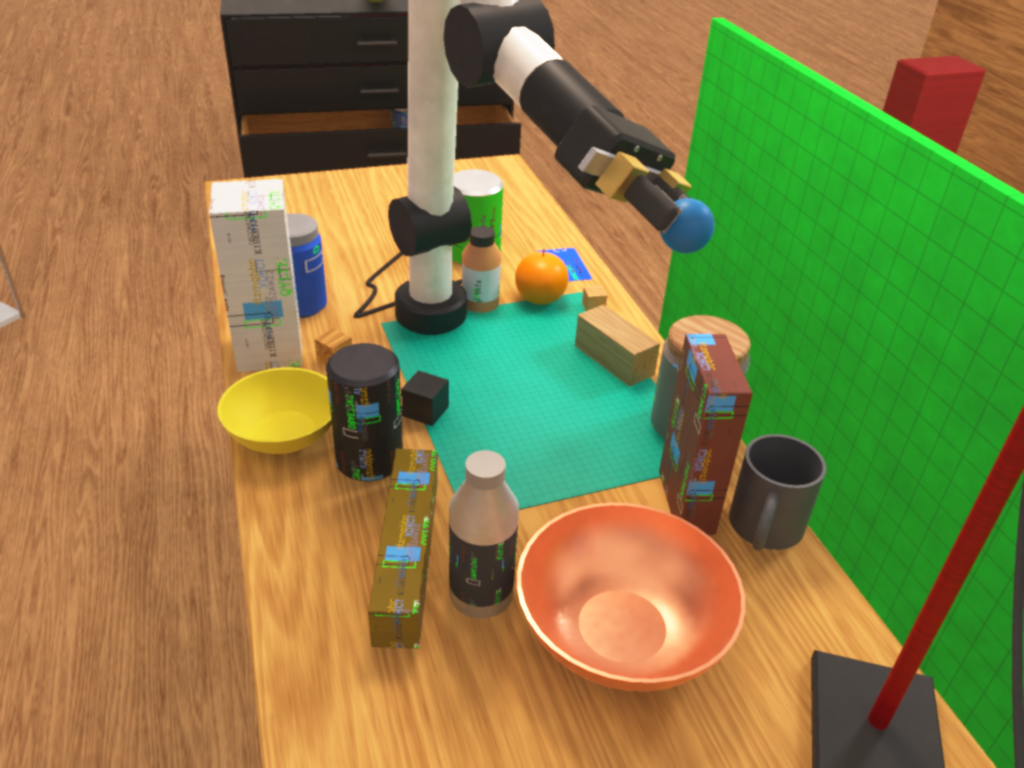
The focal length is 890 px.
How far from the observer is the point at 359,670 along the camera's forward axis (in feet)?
2.27

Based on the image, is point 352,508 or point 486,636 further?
point 352,508

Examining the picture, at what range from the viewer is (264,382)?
36.52 inches

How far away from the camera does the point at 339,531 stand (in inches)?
31.76

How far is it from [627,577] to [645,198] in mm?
327

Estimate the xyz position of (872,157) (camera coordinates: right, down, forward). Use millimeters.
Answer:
(466, -293, 1155)

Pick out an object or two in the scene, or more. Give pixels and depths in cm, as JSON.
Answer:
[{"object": "bottle", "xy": [483, 538], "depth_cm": 67.9}, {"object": "block", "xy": [617, 345], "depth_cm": 98.6}]

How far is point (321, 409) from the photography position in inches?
36.28

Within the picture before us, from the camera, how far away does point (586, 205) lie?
113.98 inches

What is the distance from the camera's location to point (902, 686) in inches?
24.48

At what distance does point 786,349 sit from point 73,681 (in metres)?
1.26

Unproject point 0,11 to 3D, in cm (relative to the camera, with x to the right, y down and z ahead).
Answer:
(-246.3, -179.4, 429.7)

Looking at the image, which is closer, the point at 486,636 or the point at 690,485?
the point at 486,636

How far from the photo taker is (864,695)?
677mm

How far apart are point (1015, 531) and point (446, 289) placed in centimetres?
71.1

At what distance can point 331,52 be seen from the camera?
2335 millimetres

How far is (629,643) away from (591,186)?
1.188 ft

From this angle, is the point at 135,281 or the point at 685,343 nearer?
the point at 685,343
